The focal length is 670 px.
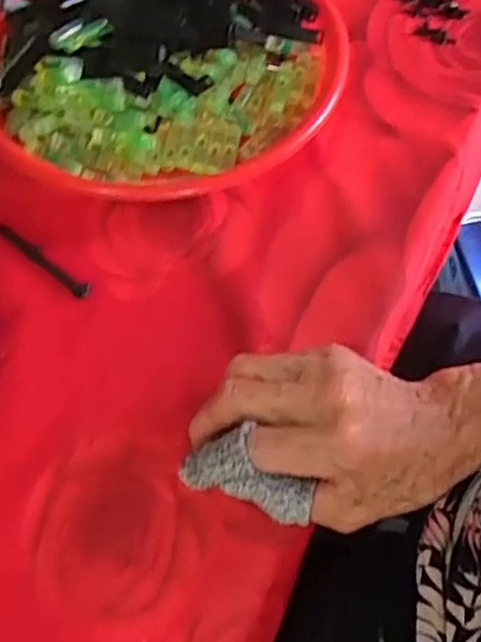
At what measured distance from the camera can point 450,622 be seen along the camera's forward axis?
1.178 feet

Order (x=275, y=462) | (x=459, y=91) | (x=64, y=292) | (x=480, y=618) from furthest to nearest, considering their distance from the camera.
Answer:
(x=459, y=91), (x=64, y=292), (x=480, y=618), (x=275, y=462)

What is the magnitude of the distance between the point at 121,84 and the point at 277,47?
0.12m

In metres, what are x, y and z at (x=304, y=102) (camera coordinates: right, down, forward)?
(0.043, -0.147, 0.438)

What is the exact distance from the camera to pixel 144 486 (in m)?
0.35

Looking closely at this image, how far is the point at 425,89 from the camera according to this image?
450 millimetres

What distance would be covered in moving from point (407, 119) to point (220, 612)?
0.32 metres

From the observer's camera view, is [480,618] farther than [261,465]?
Yes

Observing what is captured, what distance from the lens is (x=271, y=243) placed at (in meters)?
0.41

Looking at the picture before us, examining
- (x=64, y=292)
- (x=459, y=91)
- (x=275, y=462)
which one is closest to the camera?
(x=275, y=462)

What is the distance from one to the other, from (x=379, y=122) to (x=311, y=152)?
0.06 metres

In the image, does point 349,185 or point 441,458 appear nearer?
point 441,458

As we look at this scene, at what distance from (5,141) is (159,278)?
0.13 metres

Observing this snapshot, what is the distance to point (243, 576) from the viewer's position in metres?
0.33

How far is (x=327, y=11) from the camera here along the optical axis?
448 millimetres

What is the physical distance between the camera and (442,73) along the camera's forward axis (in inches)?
17.84

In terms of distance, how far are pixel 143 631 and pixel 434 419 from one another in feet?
0.55

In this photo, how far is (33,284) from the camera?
1.338 feet

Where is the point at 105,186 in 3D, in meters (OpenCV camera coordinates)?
(-0.079, -0.079, 0.392)

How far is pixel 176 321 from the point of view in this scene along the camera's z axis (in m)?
0.39

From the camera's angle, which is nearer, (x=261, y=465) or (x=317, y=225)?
(x=261, y=465)

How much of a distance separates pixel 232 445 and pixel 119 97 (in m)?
0.23

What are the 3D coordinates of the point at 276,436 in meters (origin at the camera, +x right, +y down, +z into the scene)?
(0.017, 0.051, 0.307)
